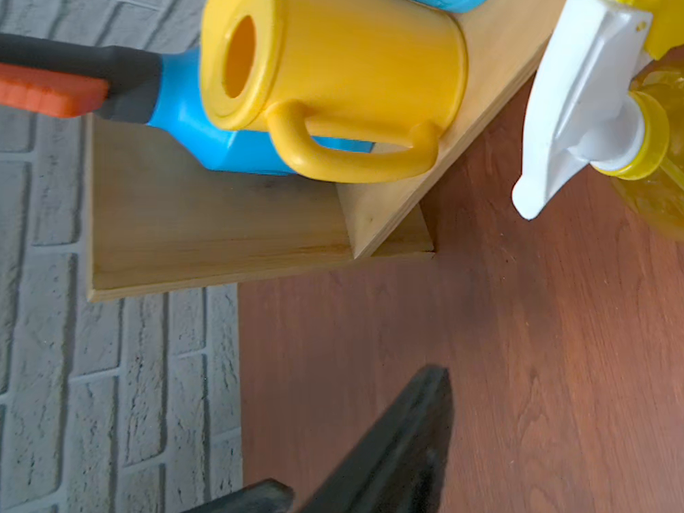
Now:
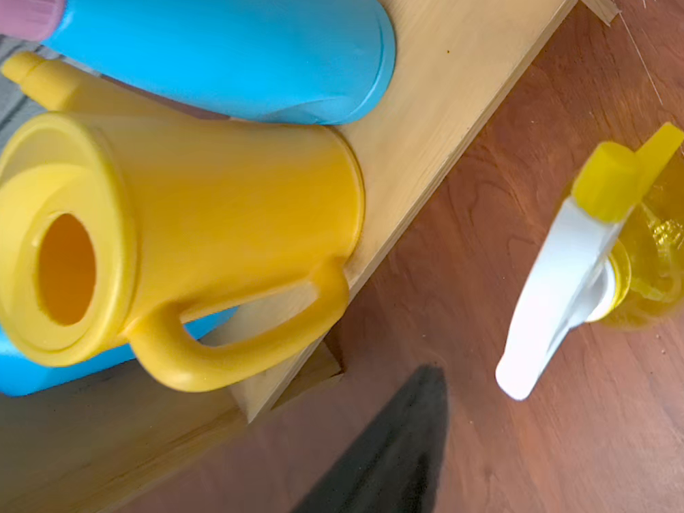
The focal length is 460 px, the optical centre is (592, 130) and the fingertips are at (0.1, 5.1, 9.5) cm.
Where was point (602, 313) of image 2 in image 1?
[626, 168]
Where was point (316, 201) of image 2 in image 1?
[425, 66]
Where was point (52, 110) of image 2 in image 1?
out of view
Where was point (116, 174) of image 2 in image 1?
out of view
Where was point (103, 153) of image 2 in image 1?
out of view
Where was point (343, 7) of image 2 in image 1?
out of view
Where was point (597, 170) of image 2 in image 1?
out of view
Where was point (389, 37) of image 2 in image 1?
out of view
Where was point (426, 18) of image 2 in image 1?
out of view
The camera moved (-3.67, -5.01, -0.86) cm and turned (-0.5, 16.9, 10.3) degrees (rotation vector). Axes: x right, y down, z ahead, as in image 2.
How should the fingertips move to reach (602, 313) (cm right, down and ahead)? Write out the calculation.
In image 1: (626, 168)
Lens distortion: small
Corrected for the turn = (626, 168) rotated by (0.5, -16.9, -10.3) degrees = (495, 170)
Parallax in y = 170 − 313 = -143 px
Pixels from centre = 170 − 130 = 40 px
Depth = (focal length × move down − pixels from centre × move ahead) ÷ parallax = (460 × (-5.01) − 40 × (-0.86)) ÷ (-143) = (-2304.6 − (-34.4)) ÷ (-143) = -2270.2 ÷ (-143) = 15.9 cm
Right of the camera ≈ 0.3 cm
Down from the camera ≈ 5.9 cm
From the fingertips = (right, down, depth) − fingertips = (0.3, 5.9, 15.9) − (0.1, 5.1, 9.5) = (0.2, 0.8, 6.4) cm
Between the fingers? no
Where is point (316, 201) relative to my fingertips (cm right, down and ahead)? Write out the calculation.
In image 1: (425, 66)
Lens distortion: small, but non-square pixels can throw off triangulation
Depth by eye ≈ 25.6 cm
Right of the camera ≈ -15.3 cm
Down from the camera ≈ 3.7 cm
From the fingertips = (right, down, depth) − fingertips = (-15.3, 3.7, 25.6) − (0.1, 5.1, 9.5) = (-15.4, -1.4, 16.1) cm
Between the fingers? no
